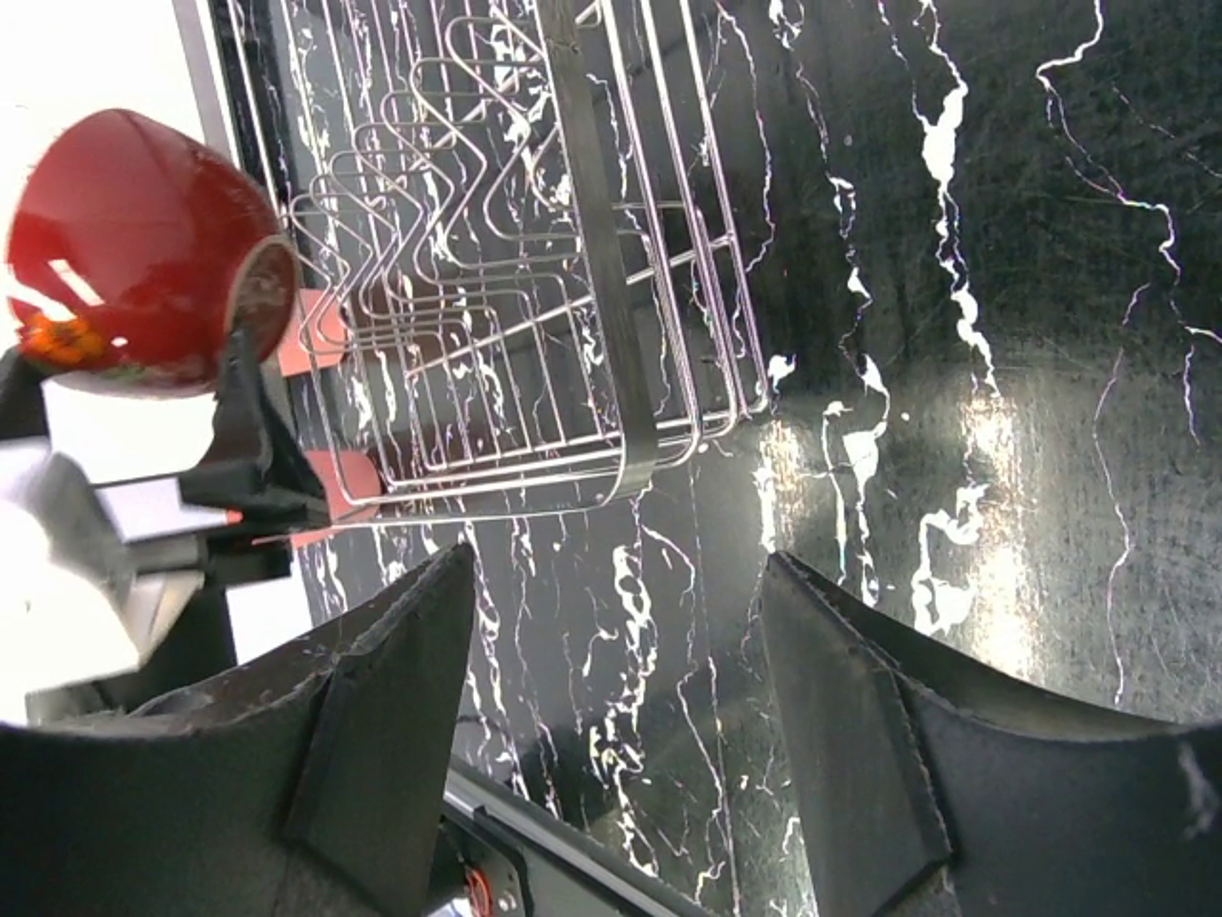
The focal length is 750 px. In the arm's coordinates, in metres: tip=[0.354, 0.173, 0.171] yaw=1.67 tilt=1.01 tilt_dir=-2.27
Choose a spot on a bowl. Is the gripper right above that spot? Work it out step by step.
Bowl: pixel (144, 249)
Going straight down, the gripper lands at: (963, 452)
Error right in the picture: about -0.202 m
Error up in the picture: about 0.070 m
Picture right, in the arm's axes = (cos(yaw), sin(yaw)) = (cos(1.67), sin(1.67)) = (-0.099, 0.995)
Picture up, in the arm's axes = (-sin(yaw), cos(yaw)) = (-0.995, -0.099)
Move = error right * picture right + error up * picture up = -0.202 * (-0.099, 0.995) + 0.070 * (-0.995, -0.099) = (-0.050, -0.208) m
New position = tip + move = (0.354, 0.173) + (-0.050, -0.208) = (0.304, -0.035) m
Length of the move = sqrt((-0.050)^2 + (-0.208)^2) = 0.214 m
Lined up (within 0.02 m)? 0.214 >= 0.02, so no
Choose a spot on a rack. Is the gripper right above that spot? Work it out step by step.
Rack: pixel (516, 287)
Going straight down, the gripper lands at: (963, 452)
Error right in the picture: about -0.253 m
Error up in the picture: about 0.058 m
Picture right, in the arm's axes = (cos(yaw), sin(yaw)) = (cos(1.67), sin(1.67)) = (-0.099, 0.995)
Picture up, in the arm's axes = (-sin(yaw), cos(yaw)) = (-0.995, -0.099)
Move = error right * picture right + error up * picture up = -0.253 * (-0.099, 0.995) + 0.058 * (-0.995, -0.099) = (-0.033, -0.257) m
New position = tip + move = (0.354, 0.173) + (-0.033, -0.257) = (0.321, -0.084) m
Length of the move = sqrt((-0.033)^2 + (-0.257)^2) = 0.259 m
Lined up (within 0.02 m)? 0.259 >= 0.02, so no
